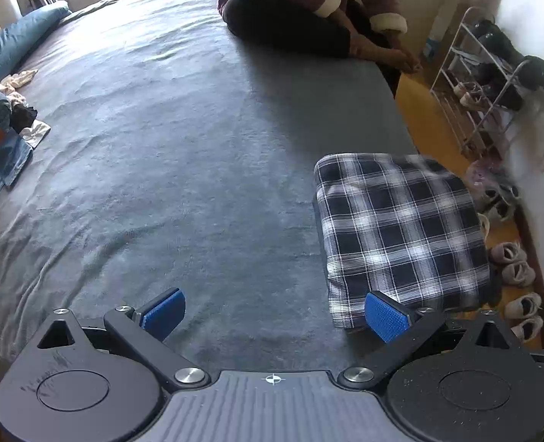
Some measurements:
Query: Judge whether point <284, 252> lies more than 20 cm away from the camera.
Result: yes
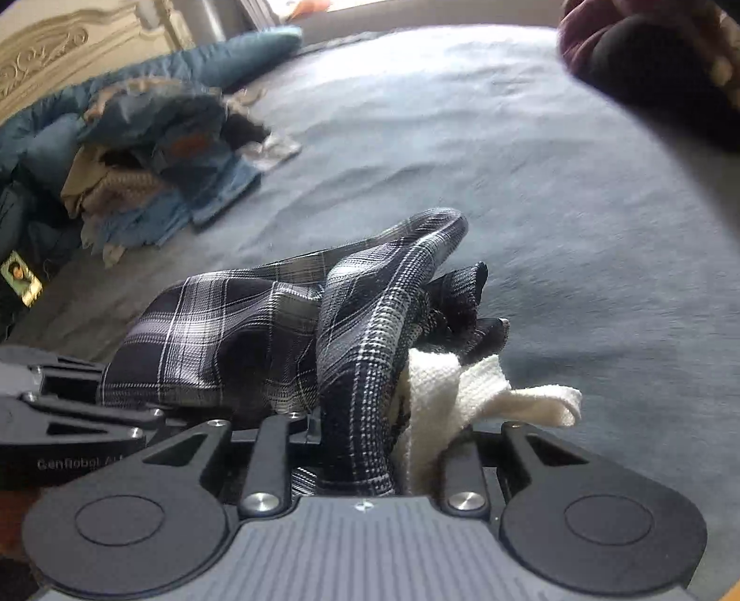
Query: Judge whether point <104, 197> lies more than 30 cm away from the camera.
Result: yes
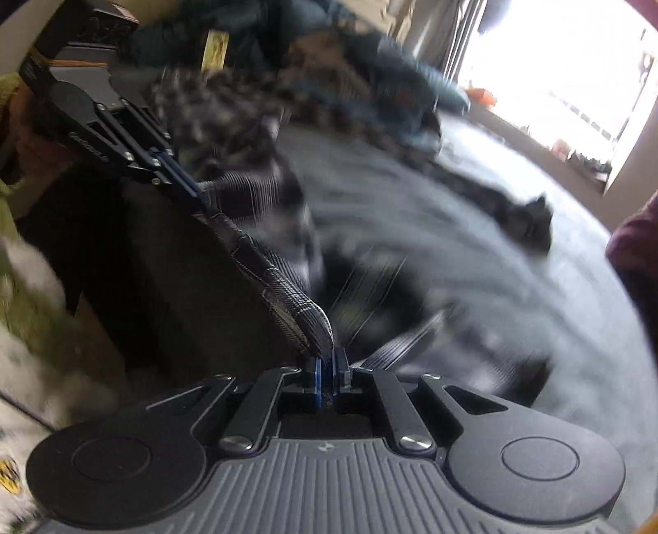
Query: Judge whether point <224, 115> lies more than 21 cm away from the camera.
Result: yes
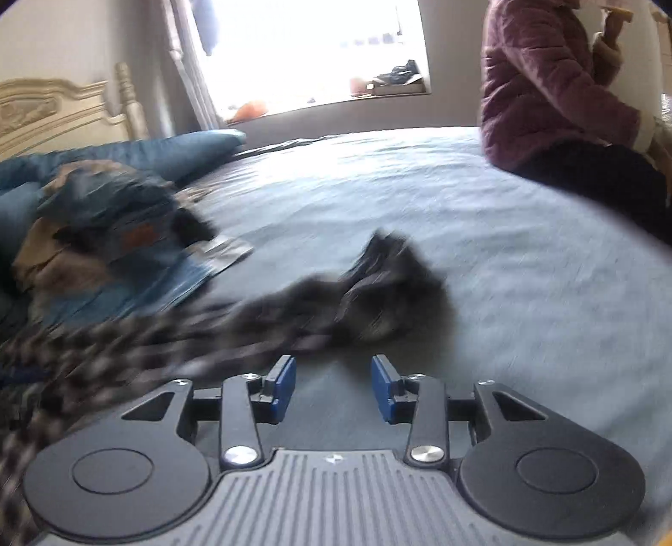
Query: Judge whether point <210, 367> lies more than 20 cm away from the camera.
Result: yes
